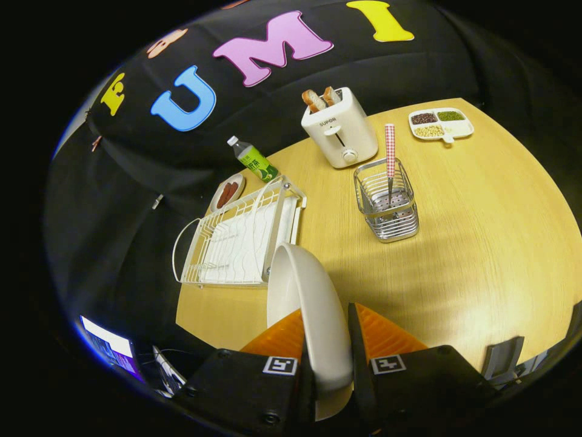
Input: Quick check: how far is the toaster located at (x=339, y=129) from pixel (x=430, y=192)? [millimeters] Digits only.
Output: 214
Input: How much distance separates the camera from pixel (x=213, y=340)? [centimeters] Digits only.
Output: 42.8
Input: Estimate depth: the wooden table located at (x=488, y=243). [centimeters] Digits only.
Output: 17.0
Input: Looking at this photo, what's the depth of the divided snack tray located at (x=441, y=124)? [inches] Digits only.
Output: 12.2
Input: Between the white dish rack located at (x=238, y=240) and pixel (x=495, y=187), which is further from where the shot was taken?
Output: white dish rack located at (x=238, y=240)
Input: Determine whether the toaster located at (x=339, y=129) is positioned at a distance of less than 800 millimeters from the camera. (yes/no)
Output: yes
